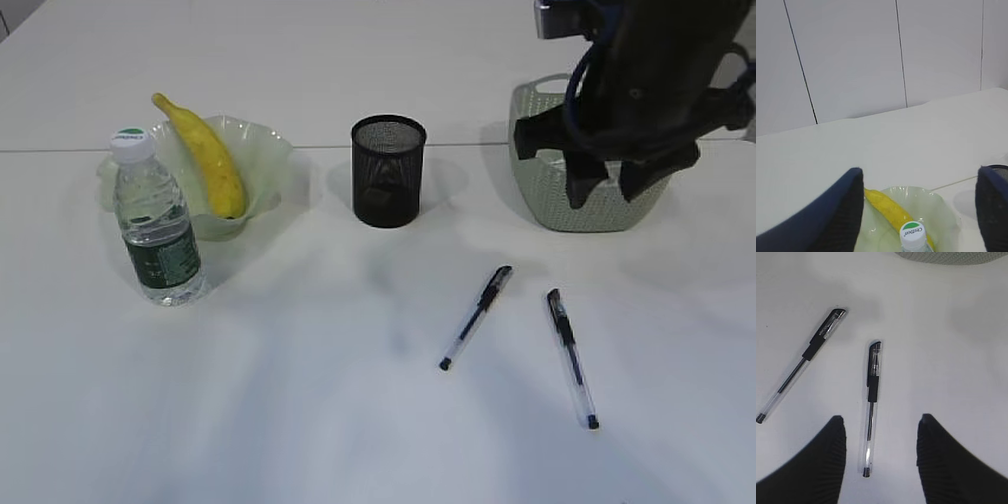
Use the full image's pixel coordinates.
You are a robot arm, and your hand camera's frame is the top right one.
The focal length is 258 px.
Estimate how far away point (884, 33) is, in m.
1.026
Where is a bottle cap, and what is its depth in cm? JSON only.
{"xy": [912, 233], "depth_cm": 31.8}
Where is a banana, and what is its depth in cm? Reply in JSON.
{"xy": [890, 207], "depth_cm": 54.0}
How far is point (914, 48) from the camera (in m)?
1.090
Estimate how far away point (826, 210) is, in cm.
8.2
